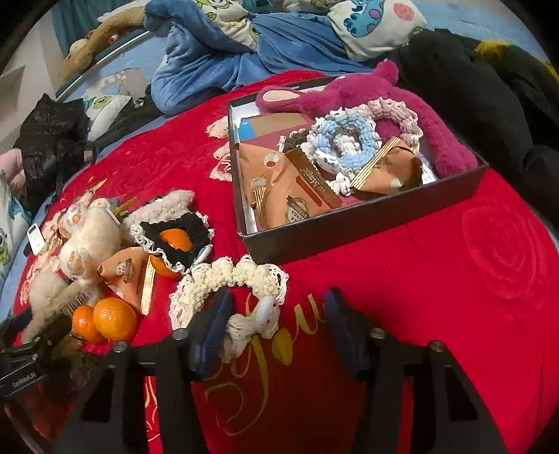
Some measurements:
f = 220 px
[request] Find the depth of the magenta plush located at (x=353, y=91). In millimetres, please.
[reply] 179 millimeters
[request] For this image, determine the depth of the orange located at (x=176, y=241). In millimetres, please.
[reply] 143 millimeters
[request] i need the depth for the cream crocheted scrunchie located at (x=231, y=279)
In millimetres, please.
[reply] 124 millimeters
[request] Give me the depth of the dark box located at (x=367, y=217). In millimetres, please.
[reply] 123 millimeters
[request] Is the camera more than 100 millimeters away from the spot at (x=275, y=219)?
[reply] Yes
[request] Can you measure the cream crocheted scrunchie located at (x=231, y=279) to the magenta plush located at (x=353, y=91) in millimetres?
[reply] 216 millimeters
